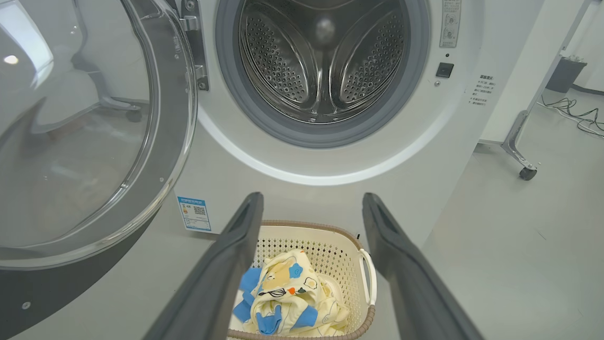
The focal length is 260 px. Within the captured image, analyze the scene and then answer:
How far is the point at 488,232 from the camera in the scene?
2.442 ft

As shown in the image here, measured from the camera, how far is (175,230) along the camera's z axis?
2.239ft

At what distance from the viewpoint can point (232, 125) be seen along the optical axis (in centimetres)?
48.1

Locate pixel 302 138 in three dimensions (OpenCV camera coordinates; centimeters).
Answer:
(0.0, -5.7, 47.9)

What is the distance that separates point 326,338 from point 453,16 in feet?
1.583

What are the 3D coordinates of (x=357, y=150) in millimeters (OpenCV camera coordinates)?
(103, -35, 483)

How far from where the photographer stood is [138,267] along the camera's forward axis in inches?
23.26

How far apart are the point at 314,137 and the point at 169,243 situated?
0.456 meters

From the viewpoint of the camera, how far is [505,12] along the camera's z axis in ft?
1.037

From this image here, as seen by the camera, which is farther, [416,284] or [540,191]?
[540,191]

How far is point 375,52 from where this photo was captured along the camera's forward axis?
0.676m

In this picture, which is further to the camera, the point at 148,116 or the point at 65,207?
the point at 148,116

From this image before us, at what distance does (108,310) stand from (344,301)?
0.461m

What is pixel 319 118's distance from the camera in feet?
1.582

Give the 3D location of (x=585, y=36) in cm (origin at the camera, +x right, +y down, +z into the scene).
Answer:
(278.8, -130.8, 227.0)

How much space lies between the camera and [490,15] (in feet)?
1.050

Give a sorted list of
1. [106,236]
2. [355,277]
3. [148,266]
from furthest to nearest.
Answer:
[148,266]
[355,277]
[106,236]

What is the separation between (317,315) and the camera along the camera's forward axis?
0.448 metres

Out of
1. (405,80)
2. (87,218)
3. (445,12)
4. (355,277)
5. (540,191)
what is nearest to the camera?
(87,218)

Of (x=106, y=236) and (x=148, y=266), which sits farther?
(x=148, y=266)

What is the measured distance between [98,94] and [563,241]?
1136 mm

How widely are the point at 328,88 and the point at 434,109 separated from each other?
0.364 metres

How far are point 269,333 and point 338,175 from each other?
0.970ft
